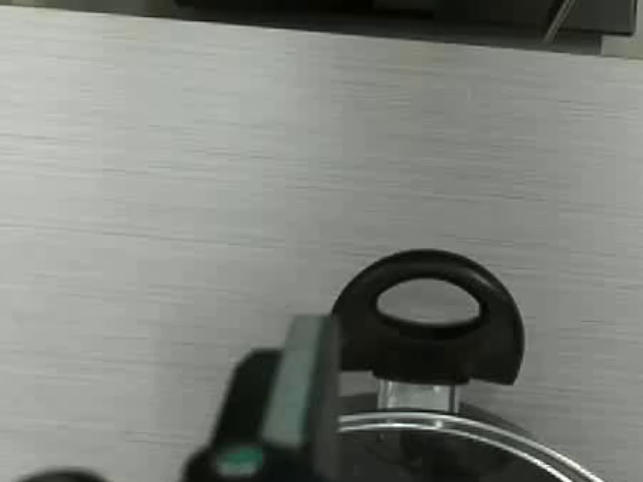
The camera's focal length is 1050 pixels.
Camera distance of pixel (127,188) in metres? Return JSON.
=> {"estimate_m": 0.550}
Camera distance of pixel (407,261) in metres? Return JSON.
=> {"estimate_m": 0.418}
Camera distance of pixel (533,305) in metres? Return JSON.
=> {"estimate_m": 0.533}
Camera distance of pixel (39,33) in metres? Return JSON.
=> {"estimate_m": 0.550}
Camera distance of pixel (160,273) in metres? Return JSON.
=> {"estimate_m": 0.551}
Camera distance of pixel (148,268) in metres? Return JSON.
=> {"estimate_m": 0.551}
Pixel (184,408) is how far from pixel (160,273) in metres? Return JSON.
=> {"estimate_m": 0.072}
